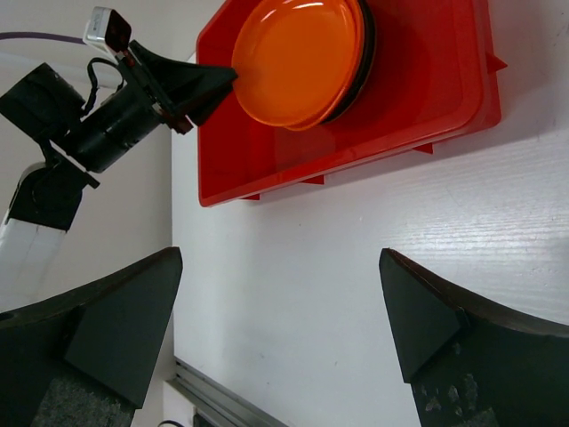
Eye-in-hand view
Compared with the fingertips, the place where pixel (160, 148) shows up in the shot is higher.
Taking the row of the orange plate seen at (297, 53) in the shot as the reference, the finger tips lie below it.
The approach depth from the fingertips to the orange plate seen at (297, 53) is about 31.3 centimetres.
